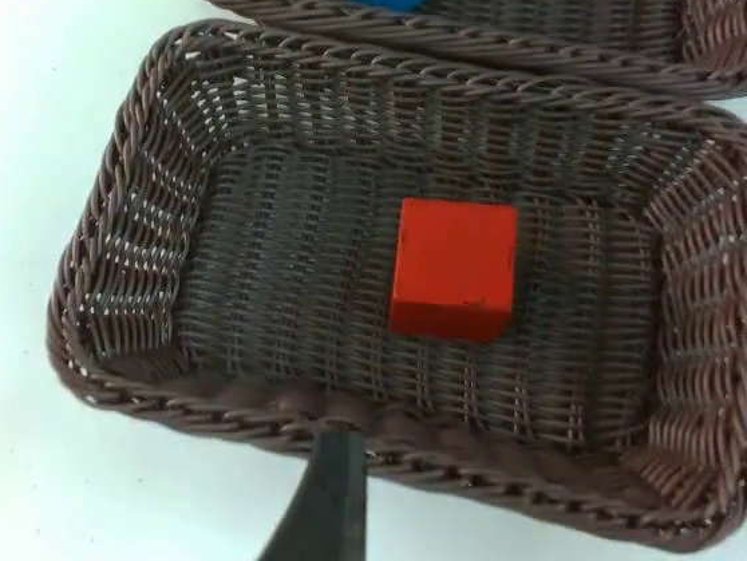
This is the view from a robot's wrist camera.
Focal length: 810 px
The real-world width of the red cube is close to 5.0 centimeters.
